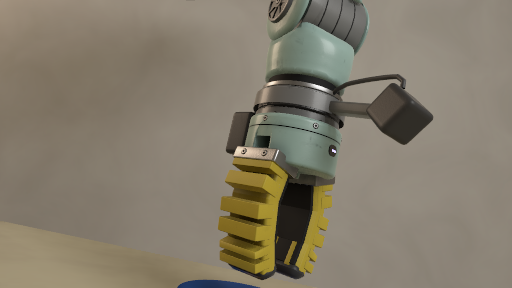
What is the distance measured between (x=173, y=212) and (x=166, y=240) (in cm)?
11.5

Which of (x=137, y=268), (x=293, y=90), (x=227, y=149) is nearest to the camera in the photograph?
(x=293, y=90)

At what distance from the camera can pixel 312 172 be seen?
24.7 centimetres

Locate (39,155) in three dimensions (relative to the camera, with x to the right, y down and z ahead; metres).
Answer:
(-0.896, 0.048, 1.463)

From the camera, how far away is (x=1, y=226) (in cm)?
43.3

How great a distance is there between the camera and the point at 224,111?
1.546 metres

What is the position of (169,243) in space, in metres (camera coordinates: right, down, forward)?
(-0.354, 0.407, 1.447)

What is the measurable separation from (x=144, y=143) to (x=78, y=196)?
33.8 centimetres

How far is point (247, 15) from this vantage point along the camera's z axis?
1.622 metres

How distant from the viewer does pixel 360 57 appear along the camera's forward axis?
163.0 centimetres

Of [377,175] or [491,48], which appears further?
[491,48]

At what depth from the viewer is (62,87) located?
1512 millimetres

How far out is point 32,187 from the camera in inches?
56.77

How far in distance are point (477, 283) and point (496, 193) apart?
1.318 feet

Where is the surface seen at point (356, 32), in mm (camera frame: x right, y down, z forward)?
(77, -85, 270)

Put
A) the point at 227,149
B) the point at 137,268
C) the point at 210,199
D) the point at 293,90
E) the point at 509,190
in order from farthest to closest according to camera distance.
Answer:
the point at 509,190 → the point at 210,199 → the point at 137,268 → the point at 227,149 → the point at 293,90

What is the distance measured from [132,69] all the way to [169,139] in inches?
13.87

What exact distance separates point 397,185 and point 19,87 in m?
1.678

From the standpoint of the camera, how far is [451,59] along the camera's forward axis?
1.661 m

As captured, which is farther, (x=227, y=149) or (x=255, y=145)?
(x=227, y=149)

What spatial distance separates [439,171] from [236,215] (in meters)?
1.573

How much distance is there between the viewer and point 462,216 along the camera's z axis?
1.551 metres

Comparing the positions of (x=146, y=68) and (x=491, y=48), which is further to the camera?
(x=491, y=48)
